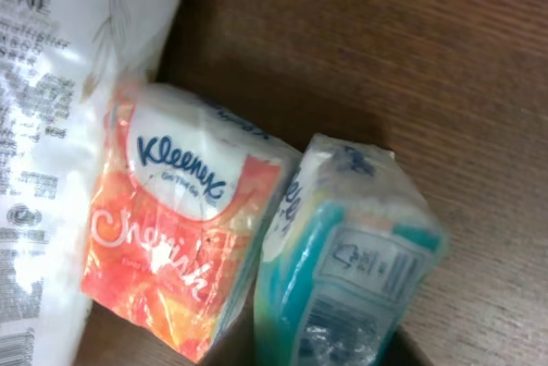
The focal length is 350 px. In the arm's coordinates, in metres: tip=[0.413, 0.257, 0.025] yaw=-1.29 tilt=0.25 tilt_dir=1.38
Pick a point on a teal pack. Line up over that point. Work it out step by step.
Teal pack: at (357, 239)
Spot straight below the gripper: (328, 268)
Error right in the picture: about 0.014 m
Error up in the picture: about 0.038 m
Picture right, in the arm's axes = (cos(yaw), sin(yaw)) = (cos(-1.29), sin(-1.29)) = (0.277, -0.961)
Picture up, in the arm's axes = (-sin(yaw), cos(yaw)) = (0.961, 0.277)
Move = error right * picture right + error up * picture up = 0.014 * (0.277, -0.961) + 0.038 * (0.961, 0.277) = (0.040, -0.003) m
Goal = tip + move = (0.413, 0.257) + (0.040, -0.003) = (0.453, 0.254) m
Length of the move = sqrt(0.040^2 + (-0.003)^2) = 0.040 m
Lined up before moving (within 0.02 m)? 0.040 >= 0.02, so no
